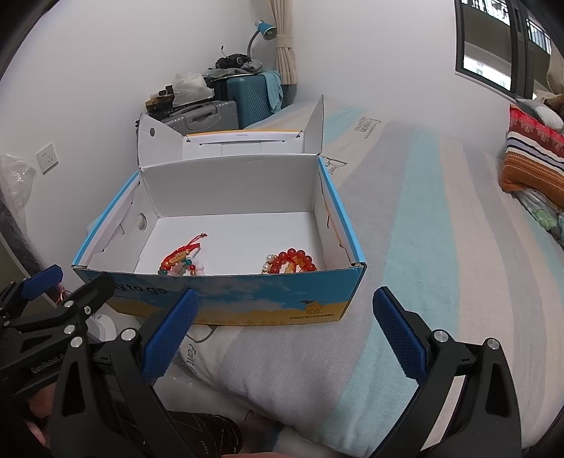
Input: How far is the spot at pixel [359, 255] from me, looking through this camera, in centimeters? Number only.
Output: 18.8
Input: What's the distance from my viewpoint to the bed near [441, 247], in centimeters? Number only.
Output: 34.4
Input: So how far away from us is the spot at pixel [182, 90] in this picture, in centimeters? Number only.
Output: 70.8
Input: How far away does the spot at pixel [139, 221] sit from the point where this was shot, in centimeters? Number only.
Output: 33.3
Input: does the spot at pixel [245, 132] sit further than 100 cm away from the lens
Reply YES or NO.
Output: NO
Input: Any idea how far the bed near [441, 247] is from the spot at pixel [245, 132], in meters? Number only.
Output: 0.547
